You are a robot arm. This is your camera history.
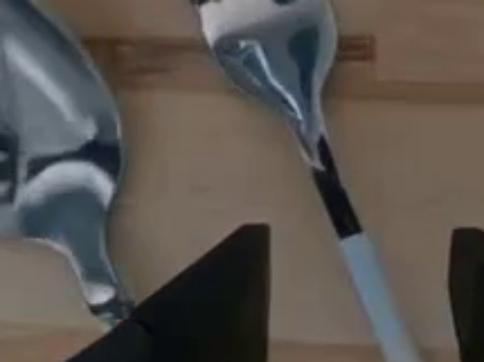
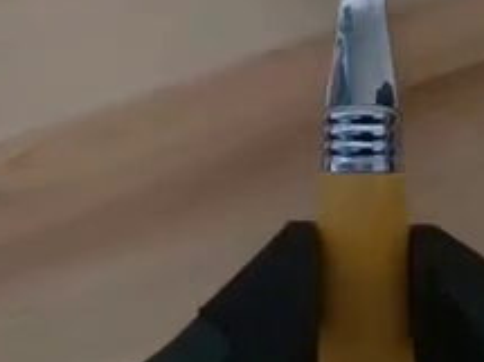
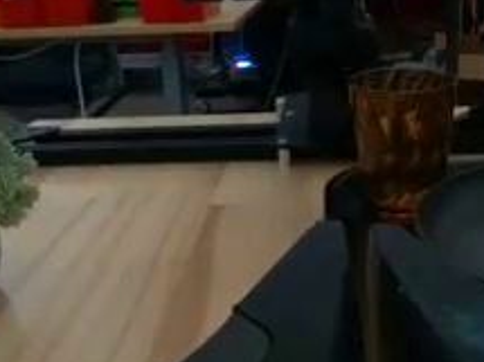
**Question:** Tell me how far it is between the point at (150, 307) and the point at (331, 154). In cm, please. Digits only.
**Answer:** 32.5

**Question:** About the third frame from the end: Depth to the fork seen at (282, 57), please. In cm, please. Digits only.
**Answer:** 11.6

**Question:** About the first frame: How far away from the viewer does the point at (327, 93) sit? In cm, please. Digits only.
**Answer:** 11.8

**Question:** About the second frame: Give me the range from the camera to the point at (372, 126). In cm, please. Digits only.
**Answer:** 10.0

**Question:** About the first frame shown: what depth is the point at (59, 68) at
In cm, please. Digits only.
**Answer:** 11.1

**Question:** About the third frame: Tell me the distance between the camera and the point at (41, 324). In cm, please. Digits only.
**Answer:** 48.4

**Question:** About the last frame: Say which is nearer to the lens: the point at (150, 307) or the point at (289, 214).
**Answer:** point at (150, 307)

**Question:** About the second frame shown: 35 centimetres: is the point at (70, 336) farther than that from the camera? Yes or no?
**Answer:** no

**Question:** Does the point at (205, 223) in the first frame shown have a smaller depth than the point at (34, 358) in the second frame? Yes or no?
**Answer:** yes

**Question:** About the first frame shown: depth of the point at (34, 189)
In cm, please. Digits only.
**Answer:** 12.0

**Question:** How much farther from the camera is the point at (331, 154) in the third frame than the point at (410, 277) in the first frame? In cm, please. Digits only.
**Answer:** 63.6

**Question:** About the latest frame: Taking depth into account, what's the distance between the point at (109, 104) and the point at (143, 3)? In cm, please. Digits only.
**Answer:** 123.7

